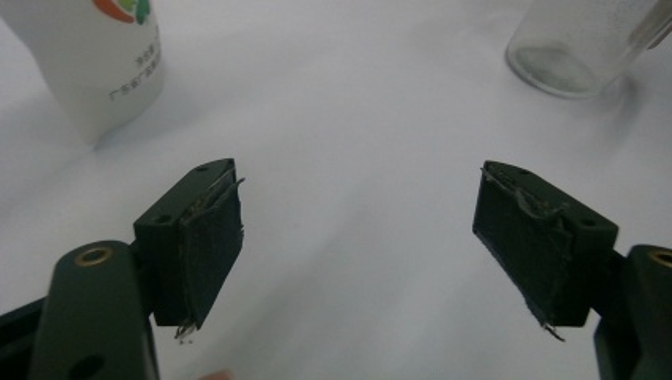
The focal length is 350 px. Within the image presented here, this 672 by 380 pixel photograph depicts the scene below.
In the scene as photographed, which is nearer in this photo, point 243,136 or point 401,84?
point 243,136

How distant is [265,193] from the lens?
0.17 metres

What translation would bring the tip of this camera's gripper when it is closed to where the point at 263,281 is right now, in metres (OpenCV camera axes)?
(-0.041, 0.037, 0.037)

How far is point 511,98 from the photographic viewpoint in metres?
0.24

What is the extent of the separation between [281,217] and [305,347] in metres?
0.06

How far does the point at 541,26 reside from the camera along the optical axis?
235 millimetres

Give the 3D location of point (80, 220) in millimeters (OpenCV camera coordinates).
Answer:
(-115, 14, 153)

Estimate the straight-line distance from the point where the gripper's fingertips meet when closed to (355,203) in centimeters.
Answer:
6.6

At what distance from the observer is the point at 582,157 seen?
0.22 metres

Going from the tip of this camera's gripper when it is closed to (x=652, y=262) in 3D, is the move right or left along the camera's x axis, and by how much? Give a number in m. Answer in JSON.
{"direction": "right", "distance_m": 0.050}

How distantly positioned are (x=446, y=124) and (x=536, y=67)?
93 millimetres

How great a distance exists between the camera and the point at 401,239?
16.9 cm

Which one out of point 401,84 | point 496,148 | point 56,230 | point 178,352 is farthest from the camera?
point 401,84

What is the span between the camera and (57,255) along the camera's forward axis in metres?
0.14

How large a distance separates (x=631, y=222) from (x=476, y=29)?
192 mm

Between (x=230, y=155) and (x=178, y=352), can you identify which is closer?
(x=178, y=352)

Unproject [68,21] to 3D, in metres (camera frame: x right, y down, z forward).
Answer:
(-0.106, -0.067, 0.136)

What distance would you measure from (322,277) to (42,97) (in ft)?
0.61

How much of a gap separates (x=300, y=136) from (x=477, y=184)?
0.345 ft

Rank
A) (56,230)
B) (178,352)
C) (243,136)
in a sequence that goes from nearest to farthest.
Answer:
(178,352)
(56,230)
(243,136)

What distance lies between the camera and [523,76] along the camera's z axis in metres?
0.26

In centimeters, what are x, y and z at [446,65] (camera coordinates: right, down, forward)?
(8.3, -9.4, 25.8)

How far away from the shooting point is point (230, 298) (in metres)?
0.14

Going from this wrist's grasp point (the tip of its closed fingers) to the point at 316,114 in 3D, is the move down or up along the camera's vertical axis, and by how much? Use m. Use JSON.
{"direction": "up", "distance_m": 0.048}

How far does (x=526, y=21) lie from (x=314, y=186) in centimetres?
20.6

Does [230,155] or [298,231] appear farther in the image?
[230,155]

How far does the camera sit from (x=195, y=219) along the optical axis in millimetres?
77
